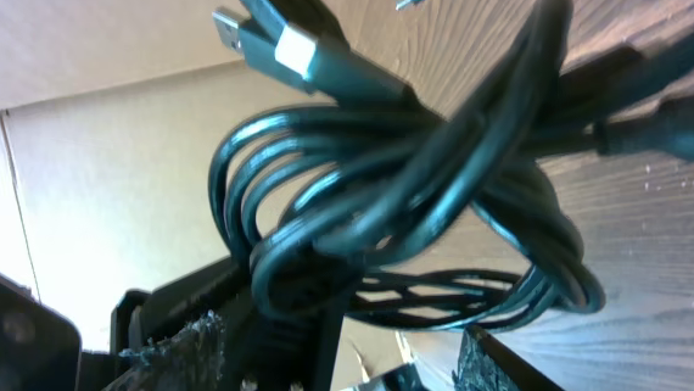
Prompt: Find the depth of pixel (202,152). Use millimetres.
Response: ~902 millimetres

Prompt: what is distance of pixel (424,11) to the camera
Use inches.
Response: ~15.4 inches

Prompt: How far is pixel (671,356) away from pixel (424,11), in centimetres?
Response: ~34.5 centimetres

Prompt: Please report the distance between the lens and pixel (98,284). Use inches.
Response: ~32.9 inches

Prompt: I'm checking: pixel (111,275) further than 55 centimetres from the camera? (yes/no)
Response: Yes

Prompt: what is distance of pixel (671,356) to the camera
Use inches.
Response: ~10.1 inches

